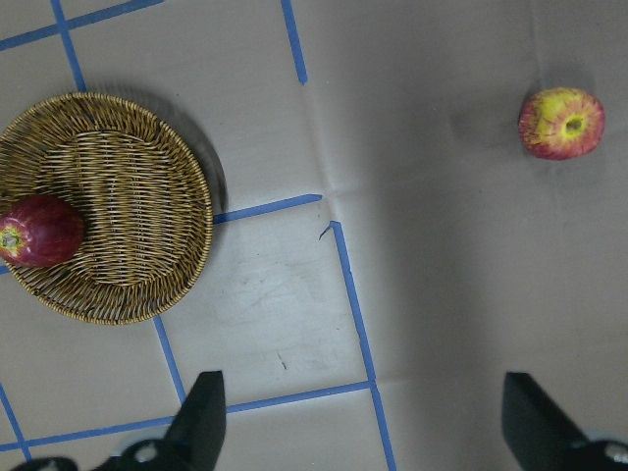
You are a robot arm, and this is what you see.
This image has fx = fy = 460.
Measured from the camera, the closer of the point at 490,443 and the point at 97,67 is the point at 97,67.
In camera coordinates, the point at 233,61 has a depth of 47 centimetres.
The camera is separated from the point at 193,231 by 50 centimetres.
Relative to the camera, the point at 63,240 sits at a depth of 47 centimetres.
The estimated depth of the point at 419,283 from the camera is 52 centimetres.
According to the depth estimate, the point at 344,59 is 47 centimetres from the camera.
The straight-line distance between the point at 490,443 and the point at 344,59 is 48 centimetres.
